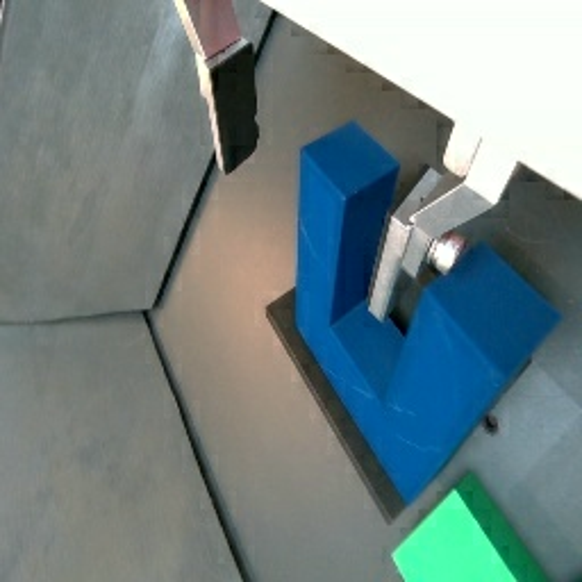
> Please report the distance between the lens and the surface at [164, 178]. Give it in cm.
Approx. 34.1 centimeters
> Is it the surface at [130, 183] or the surface at [219, 71] that's closer to the camera?
The surface at [219, 71]
> Distance of the surface at [130, 183] relative to the surface at [183, 105]? Give it in cm.
Approx. 7.9 centimeters
> farther from camera: the surface at [367, 264] or the surface at [169, 264]?
The surface at [169, 264]
